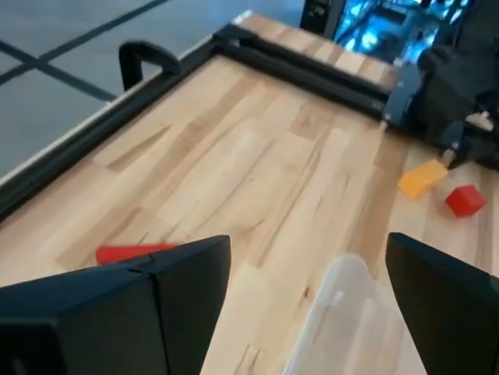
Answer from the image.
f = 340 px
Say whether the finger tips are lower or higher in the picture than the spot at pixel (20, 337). higher
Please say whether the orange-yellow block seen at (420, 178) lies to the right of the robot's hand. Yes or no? yes
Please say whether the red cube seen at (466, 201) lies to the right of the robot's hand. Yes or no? yes
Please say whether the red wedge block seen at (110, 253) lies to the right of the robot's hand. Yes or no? no
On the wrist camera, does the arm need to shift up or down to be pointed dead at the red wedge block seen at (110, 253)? down
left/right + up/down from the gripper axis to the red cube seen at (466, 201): right by 9.0 inches and down by 4.0 inches
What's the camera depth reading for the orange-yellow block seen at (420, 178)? ~17.1 inches
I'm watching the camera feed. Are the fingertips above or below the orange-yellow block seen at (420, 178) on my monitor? below
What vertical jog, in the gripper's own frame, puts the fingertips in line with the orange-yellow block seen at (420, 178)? down by 3.1 inches
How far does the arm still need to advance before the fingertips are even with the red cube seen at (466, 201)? ~11.8 inches
